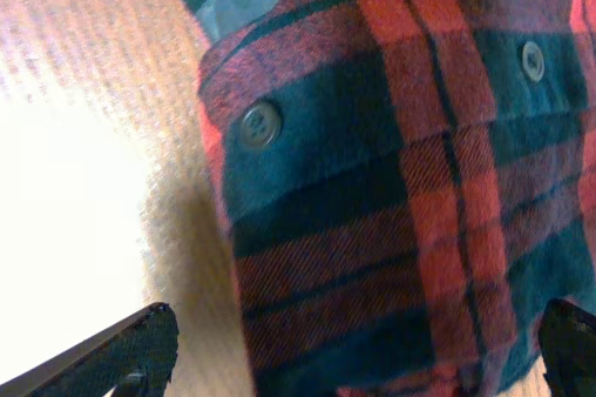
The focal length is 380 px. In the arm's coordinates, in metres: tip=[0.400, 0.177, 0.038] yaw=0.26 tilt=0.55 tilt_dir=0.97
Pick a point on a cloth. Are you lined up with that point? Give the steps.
Cloth: at (455, 196)
Going straight down, the gripper lands at: (341, 316)
Gap right in the picture ≈ 0.031 m
Gap up in the picture ≈ 0.031 m
Picture right, in the arm's axes = (cos(yaw), sin(yaw)) = (cos(0.26), sin(0.26)) = (0.966, 0.257)
Picture up, in the arm's axes = (-sin(yaw), cos(yaw)) = (-0.257, 0.966)
Move = gap right × picture right + gap up × picture up = 0.031 × (0.966, 0.257) + 0.031 × (-0.257, 0.966) = (0.022, 0.038) m
Target = tip + move = (0.400, 0.177) + (0.022, 0.038) = (0.422, 0.215) m
Length of the move = √(0.022² + 0.038²) = 0.044 m
Lined up (within 0.02 m)? 0.044 ≥ 0.02, so no
